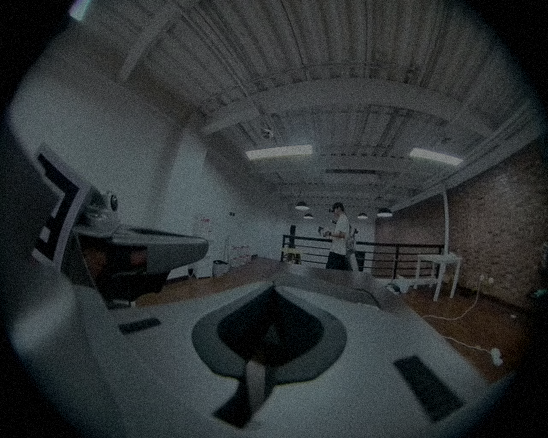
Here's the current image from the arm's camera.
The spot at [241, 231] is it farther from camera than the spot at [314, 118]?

yes

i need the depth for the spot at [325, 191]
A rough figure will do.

4.7 m from the camera.

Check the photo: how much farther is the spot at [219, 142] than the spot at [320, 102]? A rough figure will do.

Looks like 1.4 m.

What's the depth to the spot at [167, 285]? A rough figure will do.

Around 1.6 m.

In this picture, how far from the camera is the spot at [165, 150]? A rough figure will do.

Around 1.6 m.

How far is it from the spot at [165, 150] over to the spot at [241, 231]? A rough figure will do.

Somewhere around 2.8 m.

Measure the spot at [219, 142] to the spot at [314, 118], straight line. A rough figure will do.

Around 2.1 m.

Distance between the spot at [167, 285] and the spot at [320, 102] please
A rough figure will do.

The distance is about 3.5 m.

